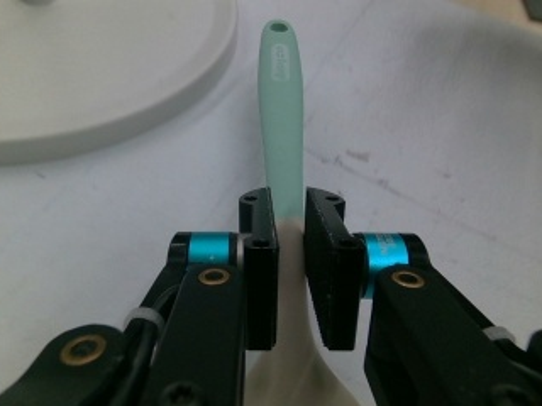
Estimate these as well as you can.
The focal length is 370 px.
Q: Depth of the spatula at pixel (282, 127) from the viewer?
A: The spatula at pixel (282, 127) sits about 11.8 cm away.
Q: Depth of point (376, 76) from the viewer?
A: Point (376, 76) sits about 21.4 cm away.
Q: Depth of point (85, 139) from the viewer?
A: Point (85, 139) sits about 14.5 cm away.
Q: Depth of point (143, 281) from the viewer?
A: Point (143, 281) sits about 12.1 cm away.
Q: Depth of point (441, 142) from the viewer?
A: Point (441, 142) sits about 18.5 cm away.
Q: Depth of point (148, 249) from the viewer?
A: Point (148, 249) sits about 12.8 cm away.
